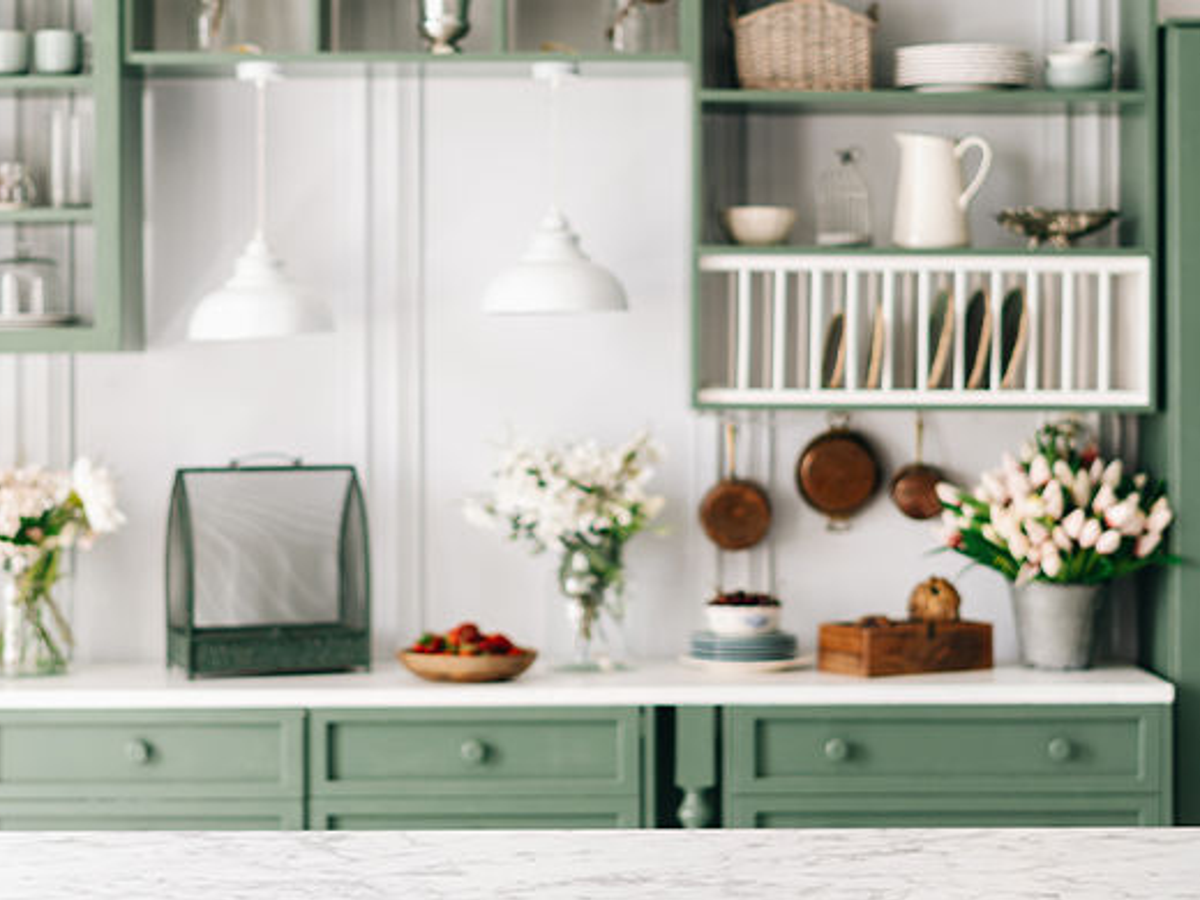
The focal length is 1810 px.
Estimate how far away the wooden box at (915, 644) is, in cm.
403.5
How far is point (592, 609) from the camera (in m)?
4.145
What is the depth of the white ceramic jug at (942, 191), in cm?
415.2
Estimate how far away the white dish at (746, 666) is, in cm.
406.2
